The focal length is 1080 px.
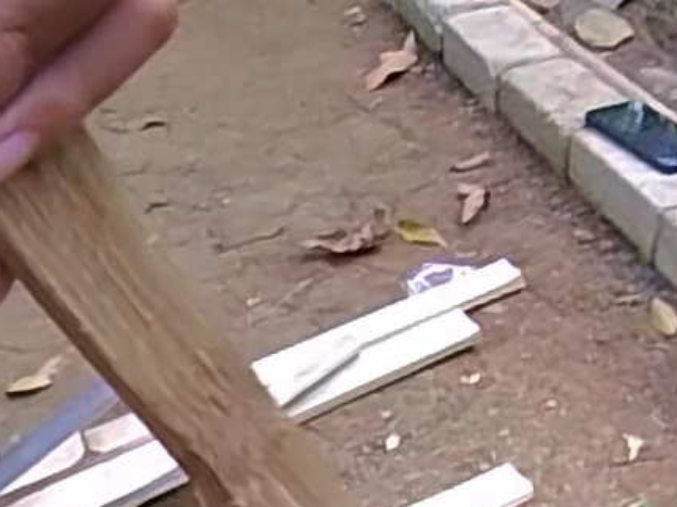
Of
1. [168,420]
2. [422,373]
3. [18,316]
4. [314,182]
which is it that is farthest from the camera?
[314,182]

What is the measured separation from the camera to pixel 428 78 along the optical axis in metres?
1.659

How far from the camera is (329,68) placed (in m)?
1.737

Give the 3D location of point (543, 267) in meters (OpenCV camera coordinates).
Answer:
(0.223, 0.016, 1.196)

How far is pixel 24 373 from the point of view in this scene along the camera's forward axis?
1086 millimetres

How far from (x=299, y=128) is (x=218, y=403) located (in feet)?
4.495

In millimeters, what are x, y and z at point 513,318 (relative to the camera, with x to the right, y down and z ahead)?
(178, 66, 1115)

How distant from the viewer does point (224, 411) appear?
204 mm

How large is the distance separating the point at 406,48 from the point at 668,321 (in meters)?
0.796

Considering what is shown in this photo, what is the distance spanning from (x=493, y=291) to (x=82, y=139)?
99.0 cm

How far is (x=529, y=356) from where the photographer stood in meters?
1.059

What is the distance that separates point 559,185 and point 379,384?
45.2 centimetres

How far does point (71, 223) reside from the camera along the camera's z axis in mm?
171

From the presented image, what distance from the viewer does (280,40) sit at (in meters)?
1.859

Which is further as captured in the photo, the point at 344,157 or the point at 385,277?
the point at 344,157

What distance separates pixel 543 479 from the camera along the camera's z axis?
900mm

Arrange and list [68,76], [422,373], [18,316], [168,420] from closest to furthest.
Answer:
1. [68,76]
2. [168,420]
3. [422,373]
4. [18,316]

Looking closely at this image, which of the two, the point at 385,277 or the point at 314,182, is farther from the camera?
the point at 314,182

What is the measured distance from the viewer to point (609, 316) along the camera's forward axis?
109.6 centimetres

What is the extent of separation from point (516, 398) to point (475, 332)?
0.097 metres

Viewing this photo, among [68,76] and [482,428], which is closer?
[68,76]

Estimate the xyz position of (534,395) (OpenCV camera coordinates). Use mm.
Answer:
(180, 131, 1007)

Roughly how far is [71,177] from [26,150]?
0.049 feet
